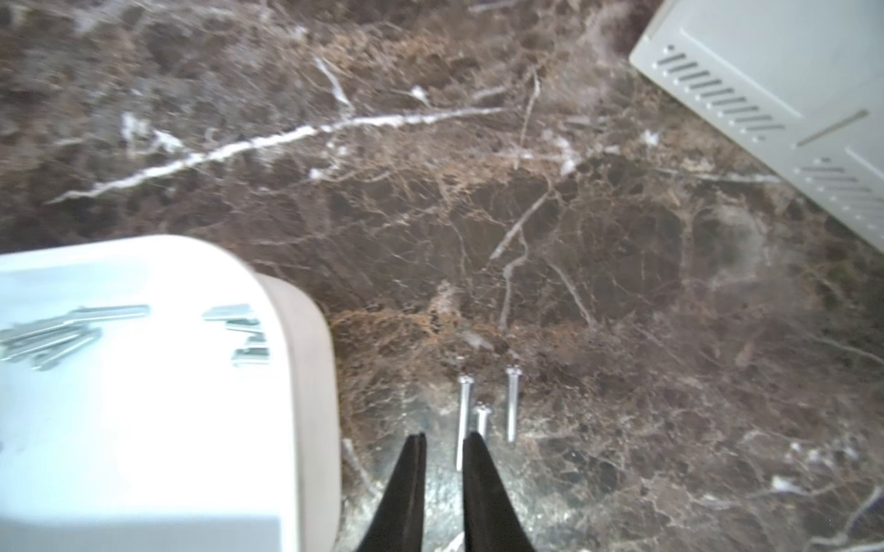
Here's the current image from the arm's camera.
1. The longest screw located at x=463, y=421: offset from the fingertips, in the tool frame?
The fingertips will meet the longest screw located at x=463, y=421 after a gripper-frame move of 1.2 centimeters to the right, 4.2 centimeters down and 4.7 centimeters forward.
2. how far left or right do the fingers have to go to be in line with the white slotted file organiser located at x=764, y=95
Centering the tool tip on the white slotted file organiser located at x=764, y=95 calls for a sideways translation of 13.8 centimeters to the right.
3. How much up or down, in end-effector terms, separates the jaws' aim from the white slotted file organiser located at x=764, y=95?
The end-effector-frame vertical offset from the gripper line to the white slotted file organiser located at x=764, y=95 comes out to 9.4 centimeters up.
